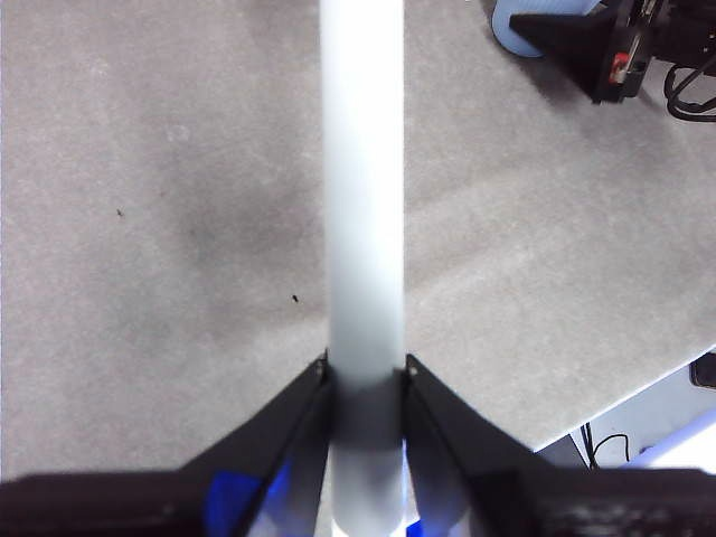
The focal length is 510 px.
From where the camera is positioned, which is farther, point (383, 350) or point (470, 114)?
point (470, 114)

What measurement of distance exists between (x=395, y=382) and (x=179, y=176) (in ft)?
0.899

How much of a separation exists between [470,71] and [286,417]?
14.33 inches

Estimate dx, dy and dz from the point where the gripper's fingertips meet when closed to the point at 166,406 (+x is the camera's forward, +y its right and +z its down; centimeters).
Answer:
(17.4, -11.8, 5.1)

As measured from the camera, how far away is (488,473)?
7.5 centimetres

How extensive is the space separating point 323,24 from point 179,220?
0.248 m

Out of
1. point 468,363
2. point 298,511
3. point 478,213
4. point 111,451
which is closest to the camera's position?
point 298,511

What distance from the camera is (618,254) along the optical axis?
0.368m

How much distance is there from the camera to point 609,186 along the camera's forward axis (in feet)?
1.255

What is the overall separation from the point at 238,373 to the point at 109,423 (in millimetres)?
76

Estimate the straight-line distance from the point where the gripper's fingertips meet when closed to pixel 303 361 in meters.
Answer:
0.198

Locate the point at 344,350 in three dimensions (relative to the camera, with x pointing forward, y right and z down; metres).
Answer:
(0.113, -0.005, 0.018)

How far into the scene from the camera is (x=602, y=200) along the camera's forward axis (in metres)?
0.378

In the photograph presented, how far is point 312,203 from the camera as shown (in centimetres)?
34.6

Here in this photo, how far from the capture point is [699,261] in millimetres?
375

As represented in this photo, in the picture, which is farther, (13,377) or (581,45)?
(581,45)

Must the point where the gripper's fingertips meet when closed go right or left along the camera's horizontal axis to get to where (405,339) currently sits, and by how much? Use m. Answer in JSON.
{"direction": "right", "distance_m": 0.024}

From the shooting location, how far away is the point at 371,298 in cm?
11.1

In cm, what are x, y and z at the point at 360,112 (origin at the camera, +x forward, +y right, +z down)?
(10.8, -0.1, -3.3)

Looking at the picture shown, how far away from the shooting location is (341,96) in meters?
0.109

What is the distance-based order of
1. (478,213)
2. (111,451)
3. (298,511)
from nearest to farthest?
(298,511) → (111,451) → (478,213)

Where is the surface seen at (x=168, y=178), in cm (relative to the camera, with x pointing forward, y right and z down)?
(33.8, -13.1, -6.0)

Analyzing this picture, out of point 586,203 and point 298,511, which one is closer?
point 298,511

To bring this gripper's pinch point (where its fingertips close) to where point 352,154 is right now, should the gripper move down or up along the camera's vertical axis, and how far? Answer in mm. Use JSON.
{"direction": "up", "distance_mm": 54}

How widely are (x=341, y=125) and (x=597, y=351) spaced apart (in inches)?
11.78

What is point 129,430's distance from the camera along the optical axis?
0.956 ft

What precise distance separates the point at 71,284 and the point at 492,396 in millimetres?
271
